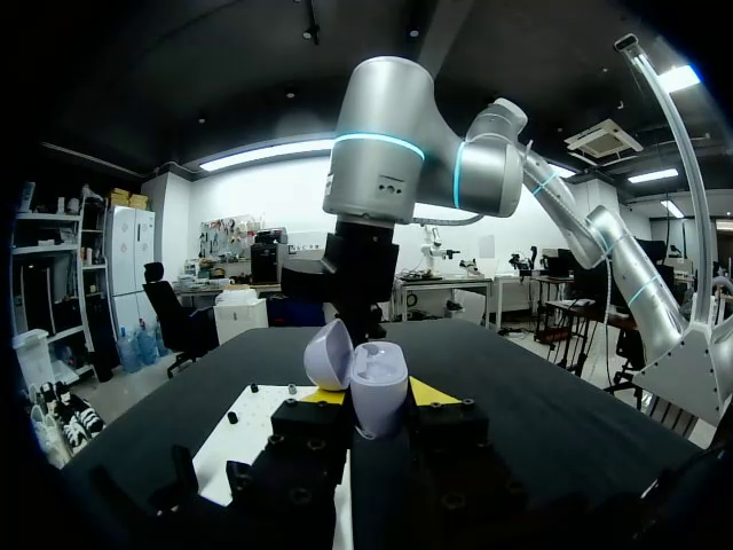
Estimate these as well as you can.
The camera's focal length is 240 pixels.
Q1. In terms of depth, which comes first from the camera: the lavender earbud case at pixel column 370, row 387 or the point at column 506, row 238?
A1. lavender earbud case at pixel column 370, row 387

Q2. In terms of depth, which comes first from the camera: the point at column 380, row 406 or the point at column 192, row 253?
A2. point at column 380, row 406

Q3. In terms of depth, which comes first from the camera: the point at column 454, row 234 or the point at column 480, row 380?
A3. point at column 480, row 380

